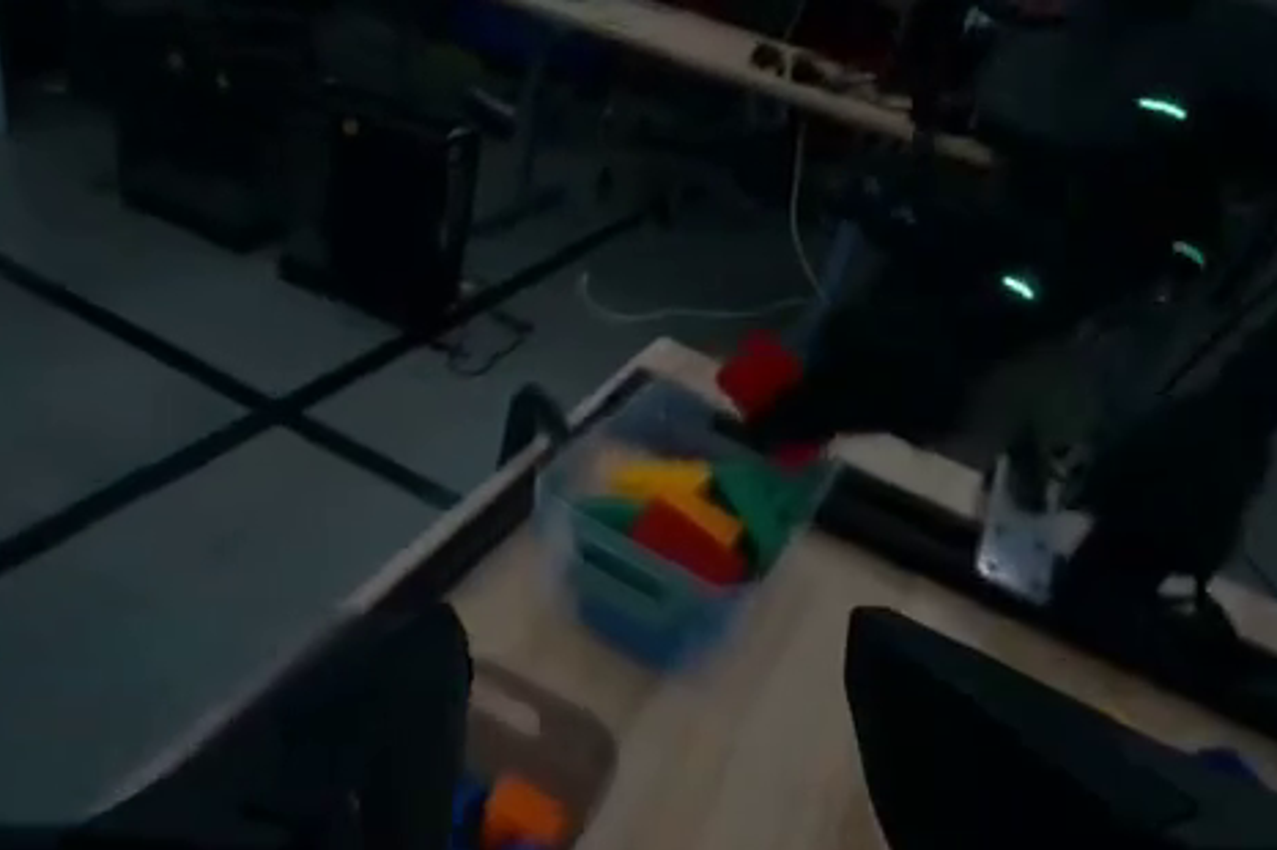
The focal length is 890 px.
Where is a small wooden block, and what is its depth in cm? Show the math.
Position in the image: (524, 821)
Edges: (483, 818), (562, 809)
Size in the image = √((562 - 483)² + (818 - 809)²) = 80 px
Physical size ≈ 3.4 cm
Depth = focal length × physical size / size in the image = 890 × 3.4 / 80 = 37.8 cm
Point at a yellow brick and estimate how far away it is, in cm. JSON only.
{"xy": [708, 516], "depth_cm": 54.0}
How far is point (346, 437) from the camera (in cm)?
201.4
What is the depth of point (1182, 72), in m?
0.29
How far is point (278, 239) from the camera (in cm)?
267.3
